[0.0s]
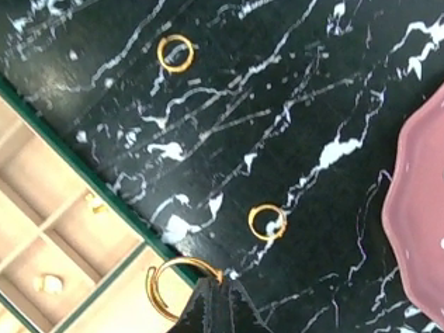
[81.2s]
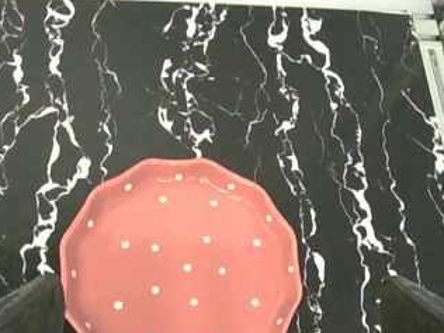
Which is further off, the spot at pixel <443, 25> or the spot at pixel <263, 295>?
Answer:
Farther: the spot at pixel <443, 25>
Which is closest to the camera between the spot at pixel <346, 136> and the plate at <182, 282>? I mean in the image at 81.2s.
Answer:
The plate at <182, 282> is nearer the lens.
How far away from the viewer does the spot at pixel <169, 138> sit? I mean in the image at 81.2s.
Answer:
About 0.515 m.
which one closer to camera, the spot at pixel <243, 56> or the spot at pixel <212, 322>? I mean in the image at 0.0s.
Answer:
The spot at pixel <212, 322> is nearer.
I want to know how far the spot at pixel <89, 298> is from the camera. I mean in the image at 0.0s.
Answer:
The camera is 0.314 m from the spot at pixel <89, 298>.
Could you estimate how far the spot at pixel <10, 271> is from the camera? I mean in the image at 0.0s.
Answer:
0.329 m or so.
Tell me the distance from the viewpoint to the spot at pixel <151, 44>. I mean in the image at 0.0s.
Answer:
Approximately 0.339 m.
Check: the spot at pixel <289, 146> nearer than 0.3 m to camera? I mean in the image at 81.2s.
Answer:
No.
